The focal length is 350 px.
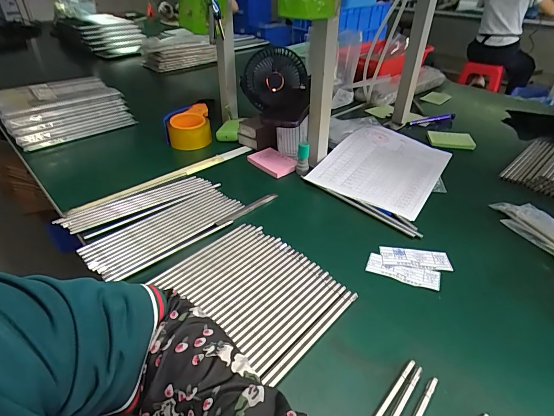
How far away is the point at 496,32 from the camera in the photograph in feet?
7.490

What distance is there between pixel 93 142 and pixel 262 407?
2.722 feet

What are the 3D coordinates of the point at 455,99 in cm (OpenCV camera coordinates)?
(53.2, -32.1, 103.5)

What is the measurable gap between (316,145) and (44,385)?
583 mm

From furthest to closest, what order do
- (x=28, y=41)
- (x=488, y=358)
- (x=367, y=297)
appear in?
(x=28, y=41) > (x=367, y=297) > (x=488, y=358)

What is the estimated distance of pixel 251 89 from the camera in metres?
0.840

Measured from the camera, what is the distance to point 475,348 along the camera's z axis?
1.279ft

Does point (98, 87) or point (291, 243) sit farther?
point (98, 87)

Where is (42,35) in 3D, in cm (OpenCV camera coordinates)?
(-121.7, -89.6, 180.9)

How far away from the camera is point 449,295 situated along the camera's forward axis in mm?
456

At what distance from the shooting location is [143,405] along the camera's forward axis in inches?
10.14

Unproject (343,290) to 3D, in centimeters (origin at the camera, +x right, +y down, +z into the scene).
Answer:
(8.6, 10.8, 45.4)

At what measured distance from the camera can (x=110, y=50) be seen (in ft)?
4.900

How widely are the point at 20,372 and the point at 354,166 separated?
24.38 inches

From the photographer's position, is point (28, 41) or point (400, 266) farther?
point (28, 41)

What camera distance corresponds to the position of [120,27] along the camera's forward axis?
4.956ft

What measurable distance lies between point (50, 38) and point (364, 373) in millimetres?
2151

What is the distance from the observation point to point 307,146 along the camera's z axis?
67.1 cm

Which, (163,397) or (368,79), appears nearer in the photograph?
(163,397)

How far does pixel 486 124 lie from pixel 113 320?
982mm

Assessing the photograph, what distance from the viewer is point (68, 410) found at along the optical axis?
0.740 ft

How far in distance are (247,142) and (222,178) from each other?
123mm

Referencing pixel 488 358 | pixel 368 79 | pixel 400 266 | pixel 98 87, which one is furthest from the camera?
pixel 368 79
